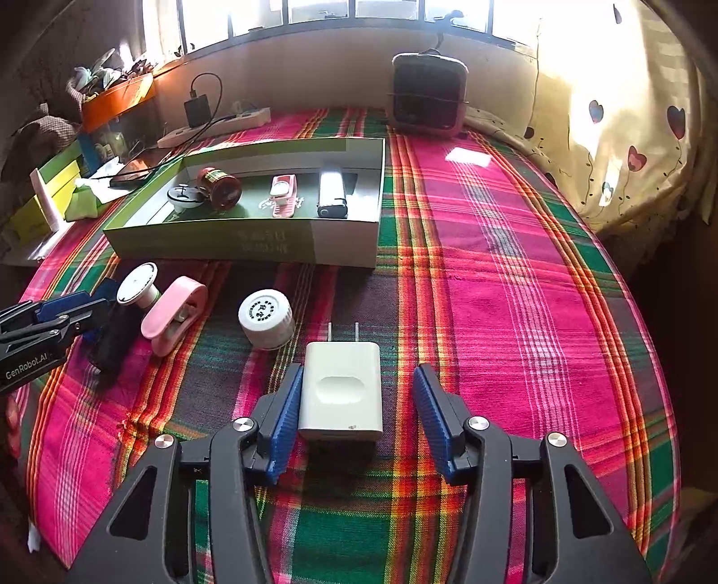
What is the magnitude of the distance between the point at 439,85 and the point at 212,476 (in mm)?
446

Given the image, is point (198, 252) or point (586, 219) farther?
point (586, 219)

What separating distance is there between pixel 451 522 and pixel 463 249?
0.170 meters

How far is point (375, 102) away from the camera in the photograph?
0.475 meters

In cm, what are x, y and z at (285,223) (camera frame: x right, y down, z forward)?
(-4.1, -4.5, 15.1)

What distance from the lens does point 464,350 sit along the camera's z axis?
0.136 metres

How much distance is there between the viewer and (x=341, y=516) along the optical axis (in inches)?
3.44

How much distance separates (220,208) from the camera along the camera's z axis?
0.709 feet

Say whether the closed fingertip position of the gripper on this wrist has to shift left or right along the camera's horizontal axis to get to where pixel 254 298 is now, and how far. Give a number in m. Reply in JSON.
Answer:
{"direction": "left", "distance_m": 0.054}

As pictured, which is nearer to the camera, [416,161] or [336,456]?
[336,456]

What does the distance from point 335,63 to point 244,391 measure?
609 mm

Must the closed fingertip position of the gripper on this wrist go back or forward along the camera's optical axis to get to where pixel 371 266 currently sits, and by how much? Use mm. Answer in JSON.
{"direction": "forward", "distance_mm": 44}

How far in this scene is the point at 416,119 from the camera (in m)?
0.336

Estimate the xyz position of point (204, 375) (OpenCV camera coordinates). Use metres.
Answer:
(-0.081, 0.039, 0.127)

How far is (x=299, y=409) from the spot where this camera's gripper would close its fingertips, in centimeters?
3.8

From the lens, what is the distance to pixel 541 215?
0.740 ft

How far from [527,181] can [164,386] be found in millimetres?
407

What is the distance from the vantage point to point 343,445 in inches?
4.24

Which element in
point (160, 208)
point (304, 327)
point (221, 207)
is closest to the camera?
point (304, 327)

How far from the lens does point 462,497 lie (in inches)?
3.55

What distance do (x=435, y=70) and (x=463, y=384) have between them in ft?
1.295

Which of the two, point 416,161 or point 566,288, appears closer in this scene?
point 566,288

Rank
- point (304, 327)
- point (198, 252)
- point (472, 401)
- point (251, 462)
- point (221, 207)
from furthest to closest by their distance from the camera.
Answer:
point (221, 207) > point (198, 252) > point (304, 327) > point (472, 401) > point (251, 462)

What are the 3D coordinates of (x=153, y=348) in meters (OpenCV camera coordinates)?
(-0.118, 0.027, 0.127)

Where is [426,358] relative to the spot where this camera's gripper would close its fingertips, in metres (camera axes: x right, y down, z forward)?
(0.033, -0.008, 0.004)

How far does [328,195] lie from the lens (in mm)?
209

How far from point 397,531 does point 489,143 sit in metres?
0.493
